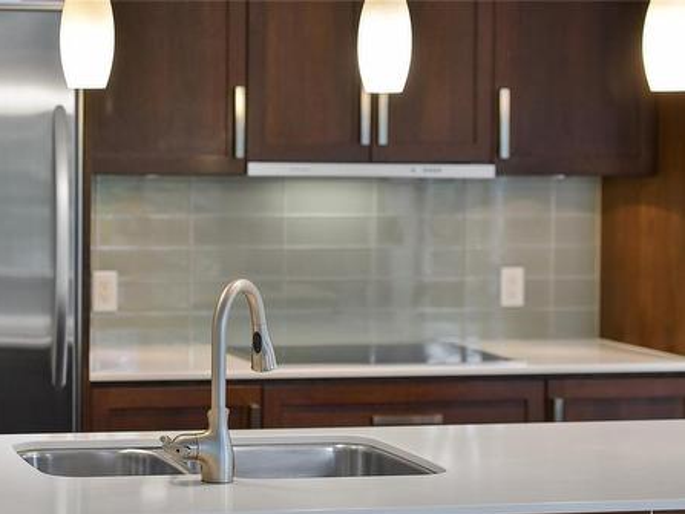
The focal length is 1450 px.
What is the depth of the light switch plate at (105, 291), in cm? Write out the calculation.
Edge pixels: (105, 270), (104, 312)
True span ≈ 13.6 cm
Span in the image = sqrt((105 - 104)^2 + (312 - 270)^2) = 42 px
Distance = focal length * true span / span in the image = 1450 * 13.6 / 42 = 469.5 cm
